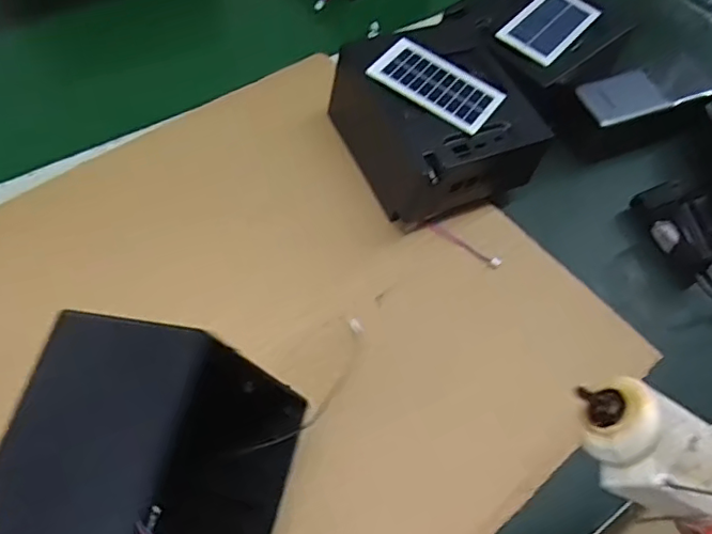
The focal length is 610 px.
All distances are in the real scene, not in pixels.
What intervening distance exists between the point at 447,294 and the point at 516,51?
21.0 cm

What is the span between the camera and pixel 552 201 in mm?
545

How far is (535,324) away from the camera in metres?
0.451

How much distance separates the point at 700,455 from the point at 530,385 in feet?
0.509

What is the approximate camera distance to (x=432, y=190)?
0.441m

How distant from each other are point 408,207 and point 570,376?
165 mm

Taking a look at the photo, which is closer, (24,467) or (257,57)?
(24,467)

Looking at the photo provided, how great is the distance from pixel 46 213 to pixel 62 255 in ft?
0.112

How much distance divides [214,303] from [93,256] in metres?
0.096

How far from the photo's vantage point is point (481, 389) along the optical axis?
1.401ft

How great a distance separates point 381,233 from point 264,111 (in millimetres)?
137

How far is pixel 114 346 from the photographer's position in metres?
0.245

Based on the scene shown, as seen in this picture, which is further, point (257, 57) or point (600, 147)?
point (257, 57)

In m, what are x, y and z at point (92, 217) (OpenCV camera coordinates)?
(-0.198, -0.037, 0.462)

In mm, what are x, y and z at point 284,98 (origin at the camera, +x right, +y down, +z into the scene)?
(-58, -137, 500)

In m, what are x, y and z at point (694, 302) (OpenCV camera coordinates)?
(0.273, 0.029, 0.495)

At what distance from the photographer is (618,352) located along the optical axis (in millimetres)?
441

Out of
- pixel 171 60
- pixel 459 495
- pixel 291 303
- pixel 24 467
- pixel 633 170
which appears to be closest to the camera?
pixel 24 467

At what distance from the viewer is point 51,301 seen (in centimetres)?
43.5

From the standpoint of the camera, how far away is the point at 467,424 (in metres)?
0.417

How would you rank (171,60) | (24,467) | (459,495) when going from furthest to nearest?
1. (171,60)
2. (459,495)
3. (24,467)

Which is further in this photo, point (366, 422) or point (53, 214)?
point (53, 214)

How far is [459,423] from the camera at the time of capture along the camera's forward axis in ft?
1.368
